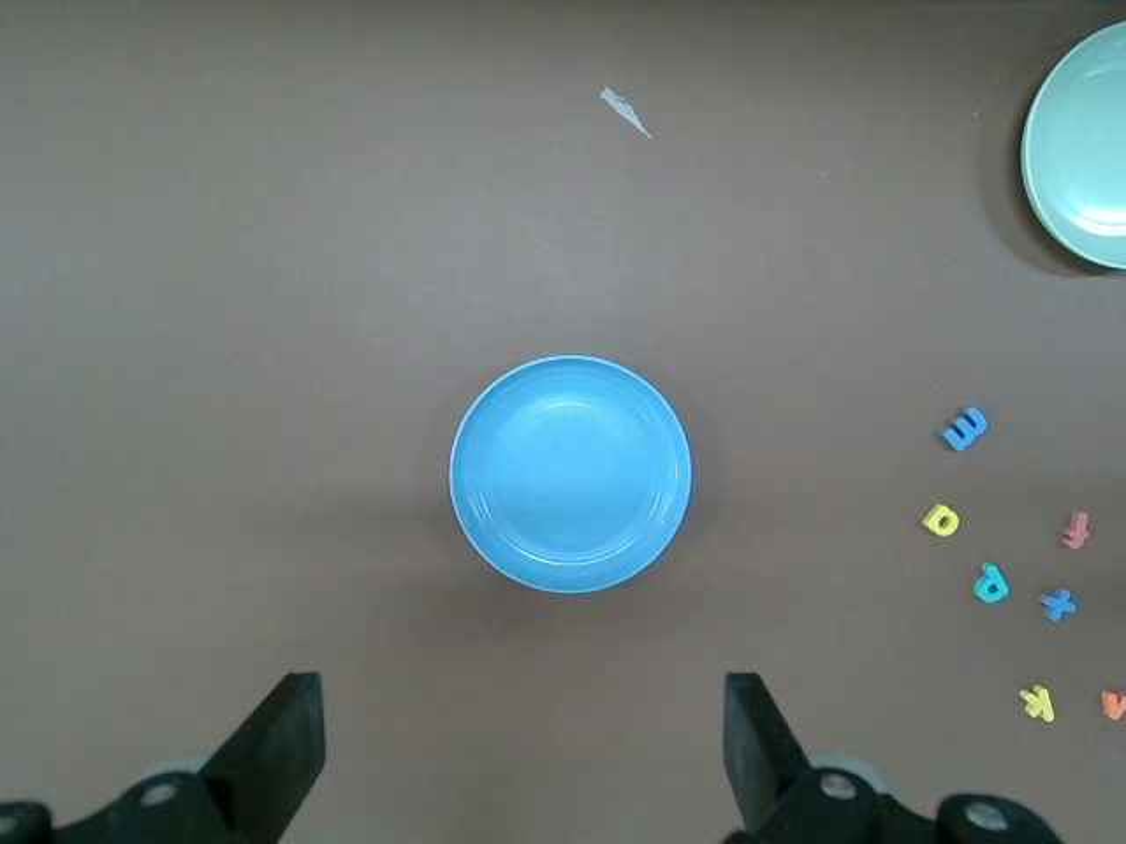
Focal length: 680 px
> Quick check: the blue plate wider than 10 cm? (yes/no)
Yes.
